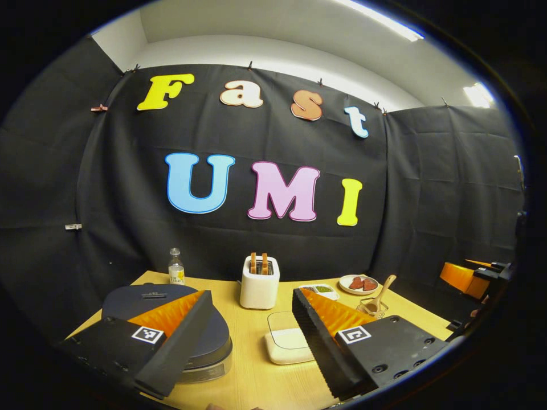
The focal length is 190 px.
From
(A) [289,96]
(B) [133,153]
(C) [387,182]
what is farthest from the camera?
(C) [387,182]

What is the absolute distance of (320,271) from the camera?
36.14 inches

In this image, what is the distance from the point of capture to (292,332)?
1.310 feet

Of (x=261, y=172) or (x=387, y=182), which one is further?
(x=387, y=182)

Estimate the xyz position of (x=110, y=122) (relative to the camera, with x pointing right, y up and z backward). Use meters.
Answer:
(-0.893, 0.546, -0.601)

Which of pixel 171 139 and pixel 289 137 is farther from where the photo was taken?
pixel 289 137

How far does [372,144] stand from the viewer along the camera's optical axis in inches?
38.71

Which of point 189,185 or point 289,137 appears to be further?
point 289,137

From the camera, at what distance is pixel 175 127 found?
0.74 meters

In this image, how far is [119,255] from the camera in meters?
0.64

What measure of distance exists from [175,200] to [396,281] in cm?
125.2

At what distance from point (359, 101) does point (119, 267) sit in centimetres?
187.1

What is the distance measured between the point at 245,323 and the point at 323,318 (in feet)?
1.62

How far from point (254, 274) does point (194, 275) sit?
16.81 inches

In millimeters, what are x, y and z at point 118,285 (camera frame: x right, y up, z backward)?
(-799, -490, -604)

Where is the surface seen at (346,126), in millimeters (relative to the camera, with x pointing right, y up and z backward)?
(452, 536, -945)

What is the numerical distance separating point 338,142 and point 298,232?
1.994ft

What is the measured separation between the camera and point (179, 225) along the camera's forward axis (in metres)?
0.76

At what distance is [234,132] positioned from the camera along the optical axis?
2.677ft

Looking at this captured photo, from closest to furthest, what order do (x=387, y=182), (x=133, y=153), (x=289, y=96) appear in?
(x=133, y=153) → (x=289, y=96) → (x=387, y=182)

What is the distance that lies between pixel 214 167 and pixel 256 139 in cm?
25.9

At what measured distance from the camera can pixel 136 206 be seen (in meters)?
0.68

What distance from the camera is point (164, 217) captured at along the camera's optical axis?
0.73 m
